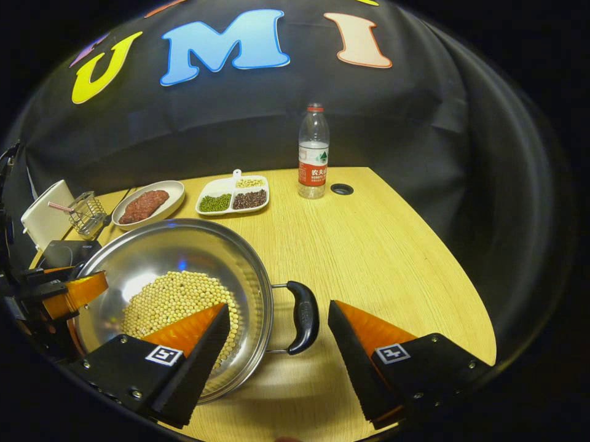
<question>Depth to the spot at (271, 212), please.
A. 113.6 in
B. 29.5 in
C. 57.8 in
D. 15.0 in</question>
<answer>D. 15.0 in</answer>
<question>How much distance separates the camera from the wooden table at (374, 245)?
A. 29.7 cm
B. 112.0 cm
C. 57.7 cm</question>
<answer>A. 29.7 cm</answer>
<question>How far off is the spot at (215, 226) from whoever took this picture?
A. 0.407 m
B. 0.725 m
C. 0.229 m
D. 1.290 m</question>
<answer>C. 0.229 m</answer>
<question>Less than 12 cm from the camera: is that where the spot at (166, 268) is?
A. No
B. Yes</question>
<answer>A. No</answer>
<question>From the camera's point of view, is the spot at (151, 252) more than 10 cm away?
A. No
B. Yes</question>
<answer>B. Yes</answer>
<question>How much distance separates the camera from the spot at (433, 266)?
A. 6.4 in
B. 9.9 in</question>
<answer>B. 9.9 in</answer>
